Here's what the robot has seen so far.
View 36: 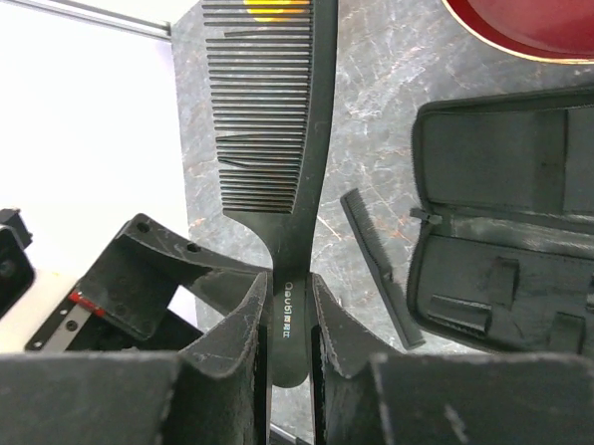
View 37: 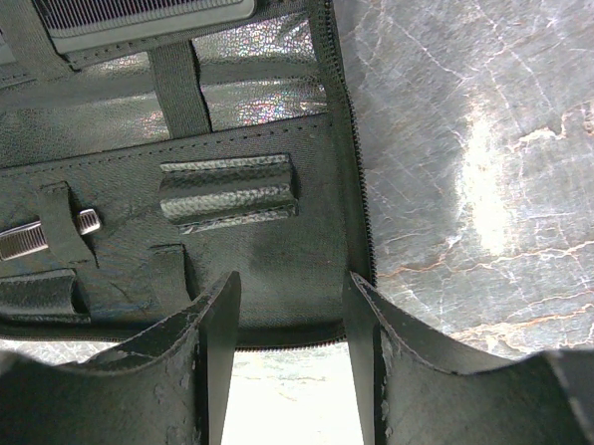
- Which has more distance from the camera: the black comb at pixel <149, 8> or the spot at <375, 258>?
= spot at <375, 258>
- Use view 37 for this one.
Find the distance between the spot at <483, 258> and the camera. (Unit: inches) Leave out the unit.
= 5.5
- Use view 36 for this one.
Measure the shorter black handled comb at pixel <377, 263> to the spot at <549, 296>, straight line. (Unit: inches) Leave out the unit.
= 6.7
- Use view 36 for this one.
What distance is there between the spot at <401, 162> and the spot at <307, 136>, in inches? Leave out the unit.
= 11.8
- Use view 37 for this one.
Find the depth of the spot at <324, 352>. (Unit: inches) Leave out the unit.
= 6.8
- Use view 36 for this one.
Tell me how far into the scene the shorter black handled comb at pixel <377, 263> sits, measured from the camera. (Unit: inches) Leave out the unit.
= 16.8
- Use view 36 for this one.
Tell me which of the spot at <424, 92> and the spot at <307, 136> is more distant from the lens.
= spot at <424, 92>
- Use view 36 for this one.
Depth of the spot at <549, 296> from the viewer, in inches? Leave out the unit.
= 11.6
